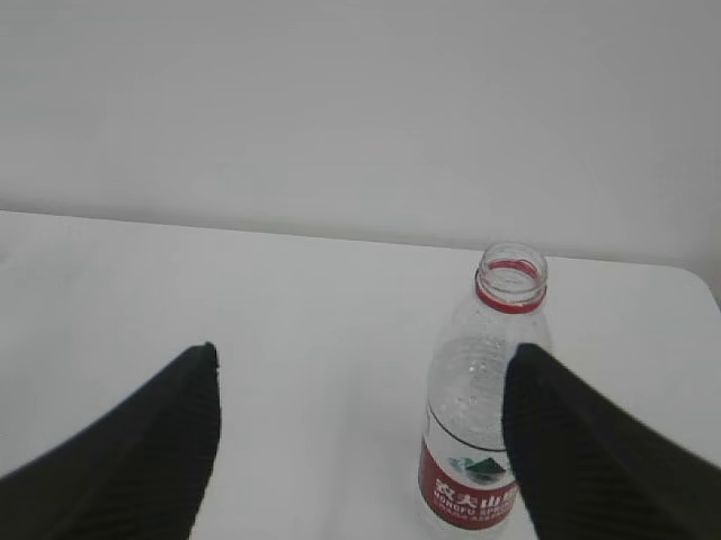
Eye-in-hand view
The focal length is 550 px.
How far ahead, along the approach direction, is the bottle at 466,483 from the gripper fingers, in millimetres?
126 millimetres
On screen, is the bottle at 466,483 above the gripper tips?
No
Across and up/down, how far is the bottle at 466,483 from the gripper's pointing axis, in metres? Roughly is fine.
Right: 0.06 metres, down: 0.17 metres
